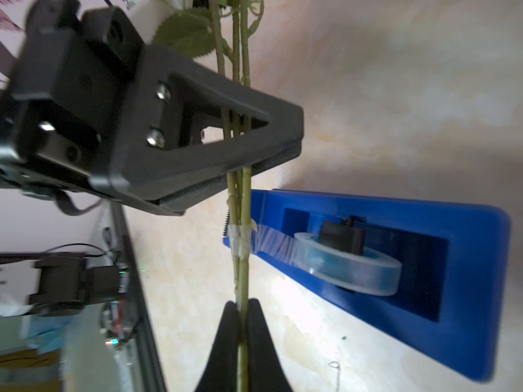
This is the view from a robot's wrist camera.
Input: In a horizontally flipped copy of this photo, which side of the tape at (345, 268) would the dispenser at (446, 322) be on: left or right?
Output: Left.
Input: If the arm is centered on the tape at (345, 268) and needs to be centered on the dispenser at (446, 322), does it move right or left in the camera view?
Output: Right.
